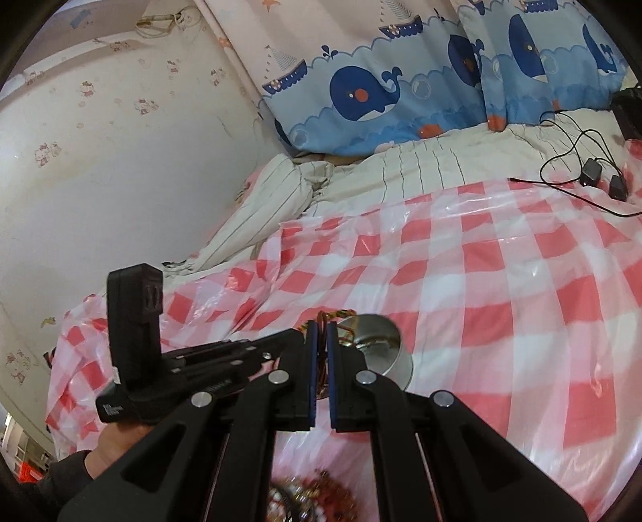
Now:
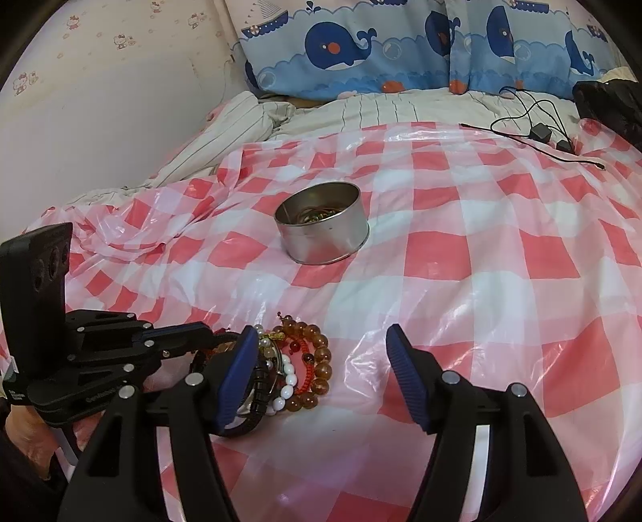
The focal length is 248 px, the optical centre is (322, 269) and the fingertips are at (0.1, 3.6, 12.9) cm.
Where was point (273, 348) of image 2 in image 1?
[310, 501]
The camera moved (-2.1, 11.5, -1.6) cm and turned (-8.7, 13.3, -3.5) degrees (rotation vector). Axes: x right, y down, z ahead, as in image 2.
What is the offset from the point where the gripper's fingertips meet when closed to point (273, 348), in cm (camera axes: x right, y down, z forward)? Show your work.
In image 1: (310, 501)
Lens distortion: too large to triangulate
Depth ≈ 17.1 cm
Right of the camera ≈ -3.5 cm
Down from the camera ≈ 5.8 cm
Offset = (right, down, depth) − fingertips = (-3.5, 5.8, 17.1) − (0.1, 3.6, 12.9) = (-3.6, 2.2, 4.2) cm
Is that point where the fingertips would close? no
